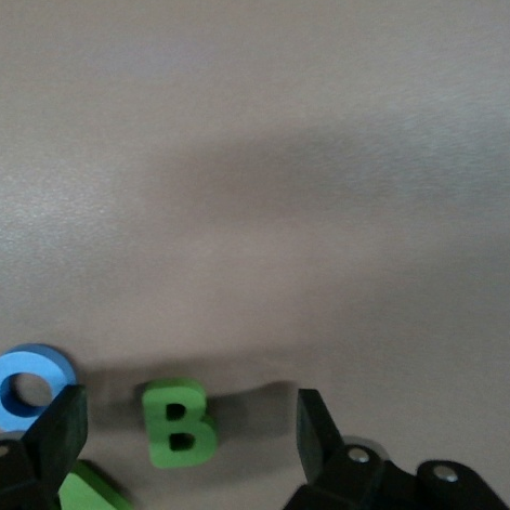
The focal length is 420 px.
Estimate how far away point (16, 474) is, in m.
0.097
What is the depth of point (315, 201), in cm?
14.9
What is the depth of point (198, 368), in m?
0.157
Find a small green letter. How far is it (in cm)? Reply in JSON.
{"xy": [182, 433], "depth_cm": 16.0}
